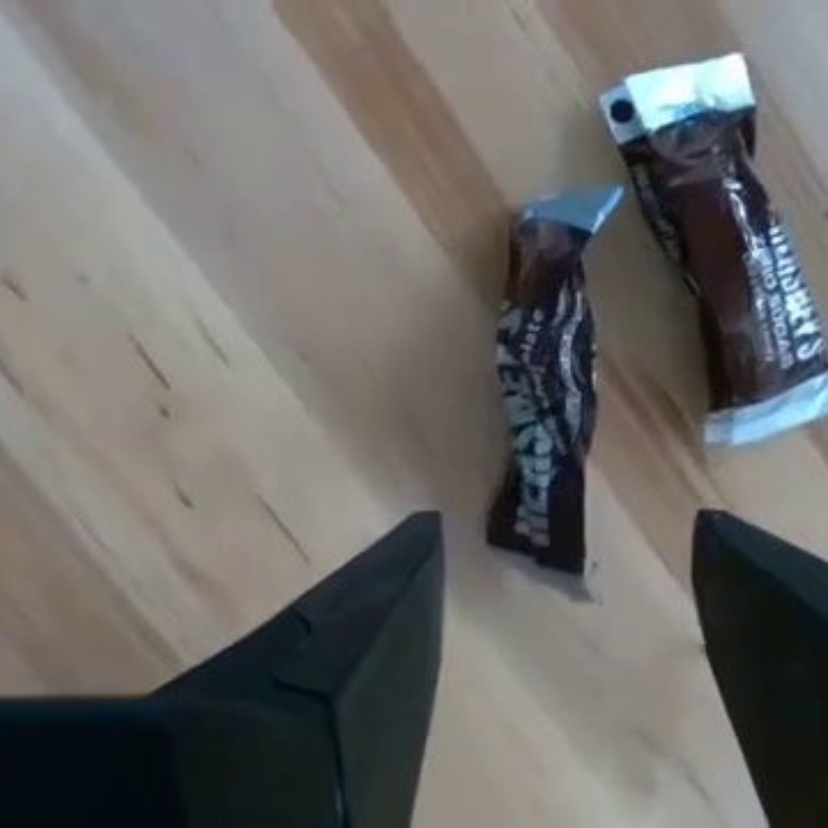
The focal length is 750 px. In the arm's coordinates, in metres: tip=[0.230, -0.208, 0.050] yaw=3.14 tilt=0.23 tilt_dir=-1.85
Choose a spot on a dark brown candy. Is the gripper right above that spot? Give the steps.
Dark brown candy: at (548, 332)
Going straight down, the gripper lands at: (543, 470)
Offset right in the image ≈ 0.000 m
Offset up in the image ≈ 0.029 m
Image right, in the arm's axes = (cos(yaw), sin(yaw)) = (cos(3.14), sin(3.14)) = (-1.000, 0.002)
Image up, in the arm's axes = (-sin(yaw), cos(yaw)) = (-0.002, -1.000)
Move = offset right × image right + offset up × image up = 0.000 × (-1.000, 0.002) + 0.029 × (-0.002, -1.000) = (0.000, -0.029) m
Goal = tip + move = (0.230, -0.208) + (0.000, -0.029) = (0.230, -0.237) m
Length of the move = √(0.000² + (-0.029)²) = 0.029 m
Lined up (within 0.02 m)? 0.029 ≥ 0.02, so no
